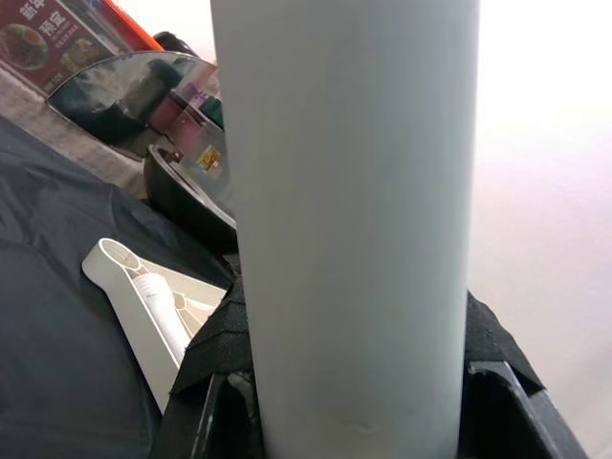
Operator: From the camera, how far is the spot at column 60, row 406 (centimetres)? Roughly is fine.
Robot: 23 centimetres
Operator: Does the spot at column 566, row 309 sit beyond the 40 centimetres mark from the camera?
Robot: Yes
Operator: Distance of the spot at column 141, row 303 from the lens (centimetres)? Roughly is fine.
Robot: 38 centimetres
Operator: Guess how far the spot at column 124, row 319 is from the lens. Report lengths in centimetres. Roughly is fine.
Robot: 37 centimetres
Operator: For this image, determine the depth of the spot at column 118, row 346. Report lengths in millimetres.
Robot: 336 millimetres
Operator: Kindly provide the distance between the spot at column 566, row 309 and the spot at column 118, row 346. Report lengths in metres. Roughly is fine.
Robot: 0.64 metres
